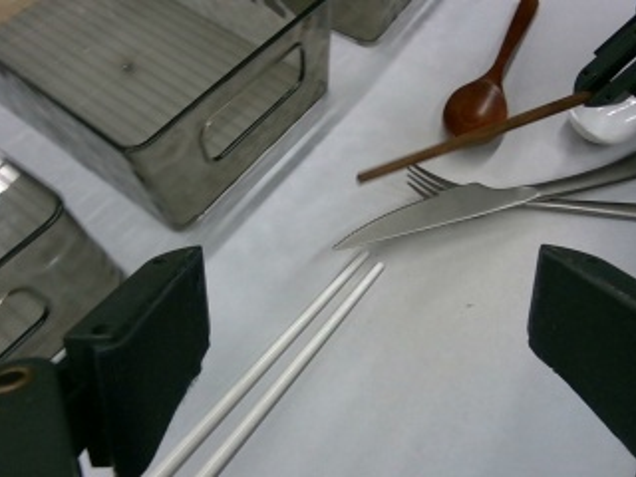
- How far is the spot near 631,114 from where the picture was taken?
- Approximately 28.1 centimetres.
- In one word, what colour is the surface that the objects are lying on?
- white
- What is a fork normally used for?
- A fork is used for picking up and eating food.
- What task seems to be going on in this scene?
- sorting utensils
